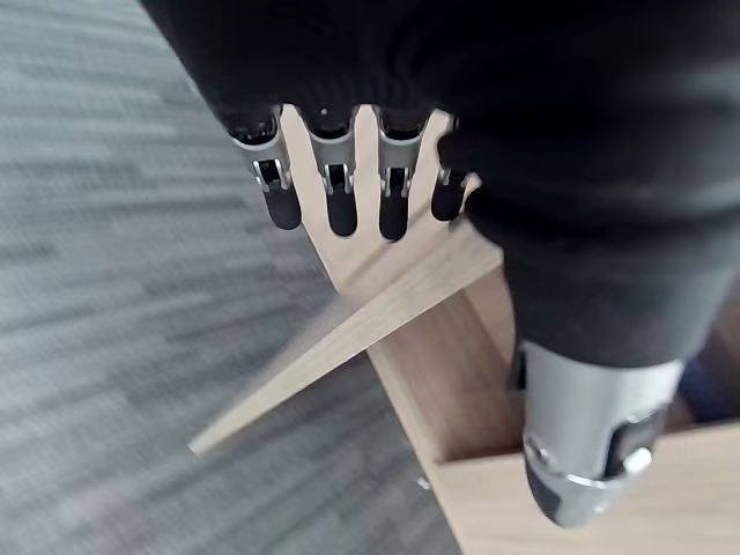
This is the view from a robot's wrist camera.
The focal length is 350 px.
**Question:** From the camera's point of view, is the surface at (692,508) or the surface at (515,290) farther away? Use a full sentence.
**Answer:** Between the surface at (515,290) and the surface at (692,508), the one lying at greater depth is the surface at (692,508).

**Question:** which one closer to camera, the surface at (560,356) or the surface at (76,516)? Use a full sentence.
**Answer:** Between the surface at (560,356) and the surface at (76,516), the one more in the foreground is the surface at (560,356).

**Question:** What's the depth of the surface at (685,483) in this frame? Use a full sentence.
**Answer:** The distance between the camera and the surface at (685,483) comes out to 389 mm.

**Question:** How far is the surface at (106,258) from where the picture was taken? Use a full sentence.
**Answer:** In camera coordinates, the surface at (106,258) has a depth of 590 mm.

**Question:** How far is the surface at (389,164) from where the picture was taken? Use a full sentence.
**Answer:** The distance between the lens and the surface at (389,164) is 136 mm.

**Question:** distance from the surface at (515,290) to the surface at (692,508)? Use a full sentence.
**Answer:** The surface at (692,508) lies at a distance from the surface at (515,290) of about 516 mm.

